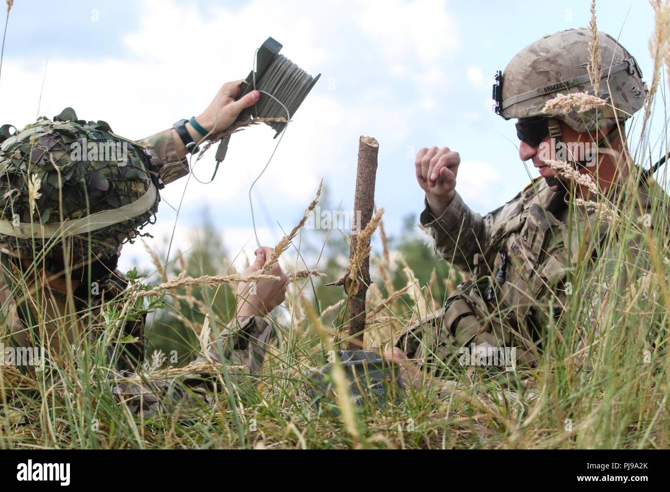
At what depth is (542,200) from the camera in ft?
13.1

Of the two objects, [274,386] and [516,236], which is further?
[516,236]

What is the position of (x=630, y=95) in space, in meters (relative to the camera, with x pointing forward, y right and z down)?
(3.66, 1.76, -0.90)

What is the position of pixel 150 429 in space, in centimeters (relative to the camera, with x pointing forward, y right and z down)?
(212, -64, 64)

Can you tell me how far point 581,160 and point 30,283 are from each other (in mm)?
2967

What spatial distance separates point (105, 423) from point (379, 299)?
1.37 m

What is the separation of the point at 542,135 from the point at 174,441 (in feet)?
9.33

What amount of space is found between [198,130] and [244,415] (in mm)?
2108

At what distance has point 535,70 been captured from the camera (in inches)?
147

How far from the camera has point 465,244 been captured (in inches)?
169

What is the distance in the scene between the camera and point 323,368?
80.1 inches

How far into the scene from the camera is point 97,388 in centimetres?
197

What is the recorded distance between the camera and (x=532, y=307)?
3617 mm

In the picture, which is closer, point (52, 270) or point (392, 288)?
point (52, 270)

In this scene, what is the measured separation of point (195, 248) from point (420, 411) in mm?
1393

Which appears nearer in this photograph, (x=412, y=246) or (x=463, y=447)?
(x=463, y=447)

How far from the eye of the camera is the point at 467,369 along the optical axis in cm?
241

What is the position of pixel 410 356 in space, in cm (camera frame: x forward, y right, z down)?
(380, 47, 69)

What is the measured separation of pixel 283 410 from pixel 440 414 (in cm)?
54

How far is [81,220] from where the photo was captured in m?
2.66

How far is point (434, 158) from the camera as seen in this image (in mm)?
3617

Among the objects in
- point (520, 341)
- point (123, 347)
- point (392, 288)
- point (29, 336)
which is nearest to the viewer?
point (123, 347)

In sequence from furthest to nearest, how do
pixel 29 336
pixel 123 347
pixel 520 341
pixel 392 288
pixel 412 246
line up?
pixel 412 246 → pixel 392 288 → pixel 520 341 → pixel 29 336 → pixel 123 347
